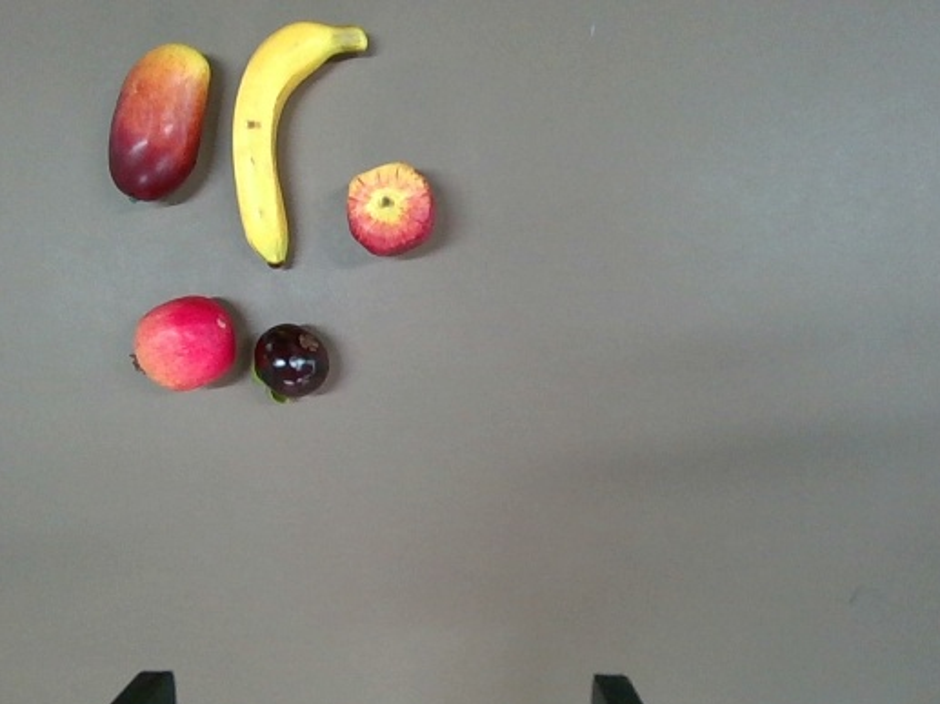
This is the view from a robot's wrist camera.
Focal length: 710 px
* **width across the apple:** 67 mm
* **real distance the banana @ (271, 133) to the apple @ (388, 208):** 117 mm
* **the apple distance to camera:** 523 mm
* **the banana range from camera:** 547 mm
